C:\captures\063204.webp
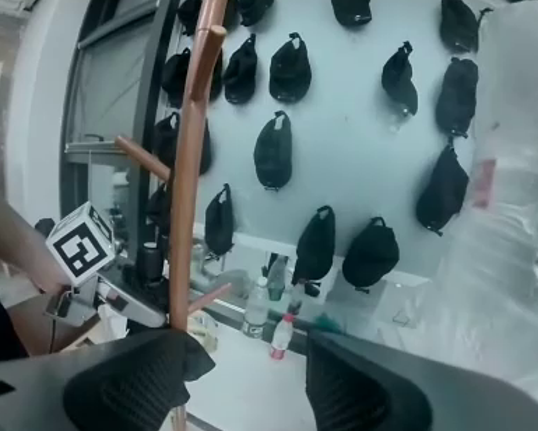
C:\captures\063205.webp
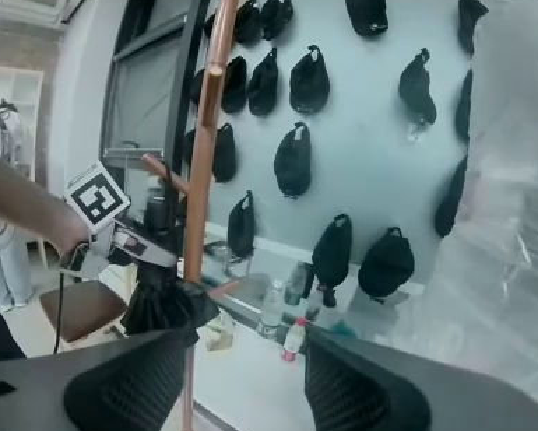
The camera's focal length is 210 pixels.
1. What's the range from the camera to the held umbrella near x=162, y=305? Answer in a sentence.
It's roughly 30.5 centimetres from the lens.
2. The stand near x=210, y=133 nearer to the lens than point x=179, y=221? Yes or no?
yes
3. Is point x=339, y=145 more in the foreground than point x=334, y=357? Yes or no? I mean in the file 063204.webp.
no
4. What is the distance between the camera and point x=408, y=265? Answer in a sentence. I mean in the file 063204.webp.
I'd say 68.7 centimetres.
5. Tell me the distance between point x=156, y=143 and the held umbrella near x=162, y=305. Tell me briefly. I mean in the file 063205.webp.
About 107.9 centimetres.
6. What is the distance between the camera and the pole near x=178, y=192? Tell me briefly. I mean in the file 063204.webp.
Depth: 25.7 centimetres.
